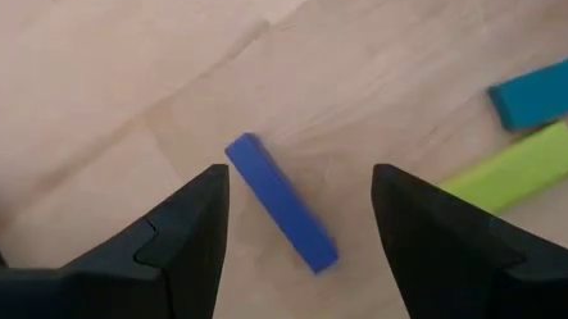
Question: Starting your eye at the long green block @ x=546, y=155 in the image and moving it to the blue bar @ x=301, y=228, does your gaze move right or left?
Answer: Left

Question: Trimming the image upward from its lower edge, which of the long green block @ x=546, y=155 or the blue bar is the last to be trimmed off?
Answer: The long green block

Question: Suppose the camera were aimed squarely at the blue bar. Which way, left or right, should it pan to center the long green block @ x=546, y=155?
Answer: Right

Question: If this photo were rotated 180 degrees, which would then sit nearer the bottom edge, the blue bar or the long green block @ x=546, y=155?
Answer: The long green block

